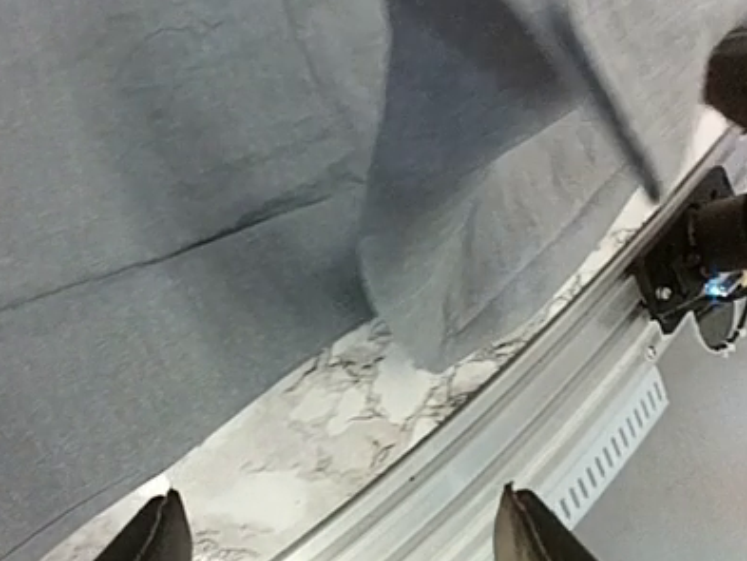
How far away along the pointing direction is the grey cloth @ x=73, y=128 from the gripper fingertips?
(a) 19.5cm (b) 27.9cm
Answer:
(a) 19.5cm
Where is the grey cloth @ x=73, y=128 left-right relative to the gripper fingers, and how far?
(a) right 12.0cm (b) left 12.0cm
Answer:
(b) left 12.0cm
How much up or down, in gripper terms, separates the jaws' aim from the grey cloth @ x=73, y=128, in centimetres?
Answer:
Up 0.1cm.
